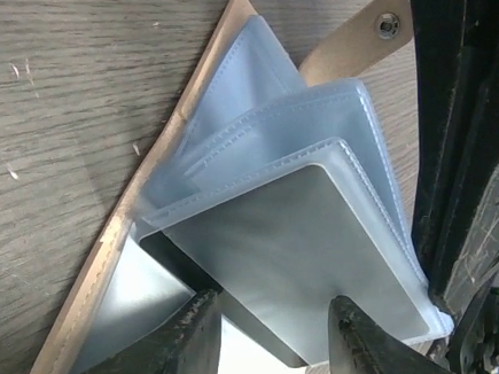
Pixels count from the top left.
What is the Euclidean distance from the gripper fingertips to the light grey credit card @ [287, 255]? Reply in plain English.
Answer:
Straight-line range from the fingertips to the light grey credit card @ [287, 255]: 20 millimetres.
